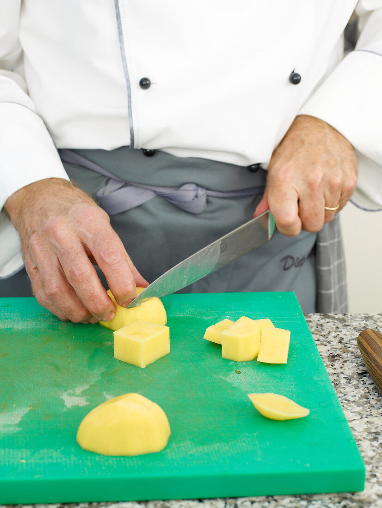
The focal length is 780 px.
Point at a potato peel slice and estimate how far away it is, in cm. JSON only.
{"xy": [277, 406], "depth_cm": 66.8}
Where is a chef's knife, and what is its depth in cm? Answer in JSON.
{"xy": [212, 257], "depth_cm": 87.2}
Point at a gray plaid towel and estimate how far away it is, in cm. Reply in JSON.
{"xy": [331, 269], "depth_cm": 104.5}
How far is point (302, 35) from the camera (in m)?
0.90
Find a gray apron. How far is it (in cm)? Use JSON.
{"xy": [187, 224], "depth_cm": 95.3}
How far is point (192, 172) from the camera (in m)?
0.92
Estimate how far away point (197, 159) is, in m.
0.92
